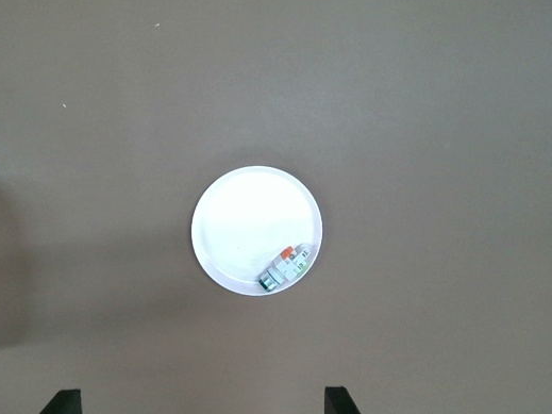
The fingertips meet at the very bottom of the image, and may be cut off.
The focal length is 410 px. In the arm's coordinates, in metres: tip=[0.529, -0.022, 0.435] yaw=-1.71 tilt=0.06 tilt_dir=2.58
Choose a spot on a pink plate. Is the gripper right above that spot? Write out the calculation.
Pink plate: pixel (245, 228)
Going straight down, the gripper lands at: (228, 233)
Offset right in the picture: about 0.023 m
Offset up in the picture: about 0.007 m
Picture right, in the arm's axes = (cos(yaw), sin(yaw)) = (cos(-1.71), sin(-1.71)) = (-0.139, -0.990)
Picture up, in the arm's axes = (-sin(yaw), cos(yaw)) = (0.990, -0.139)
Move = offset right * picture right + offset up * picture up = 0.023 * (-0.139, -0.990) + 0.007 * (0.990, -0.139) = (0.004, -0.024) m
Target = tip + move = (0.529, -0.022) + (0.004, -0.024) = (0.533, -0.046) m
Distance to move = sqrt(0.004^2 + (-0.024)^2) = 0.024 m
Lined up (within 0.02 m)? 0.024 >= 0.02, so no
